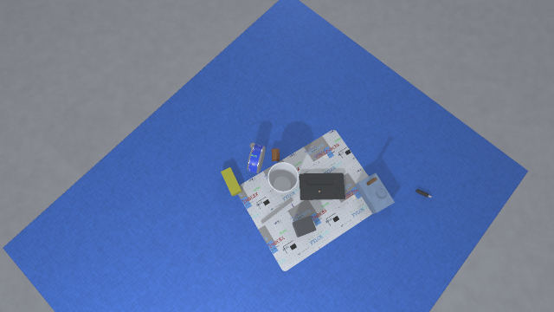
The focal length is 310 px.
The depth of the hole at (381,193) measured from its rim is 0.5 centimeters.
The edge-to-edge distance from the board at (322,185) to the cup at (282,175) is 2.2 centimeters.
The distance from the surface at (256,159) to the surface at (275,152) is 8.9 centimeters.
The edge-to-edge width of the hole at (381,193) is 3.0 centimeters.
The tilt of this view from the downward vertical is 16°.
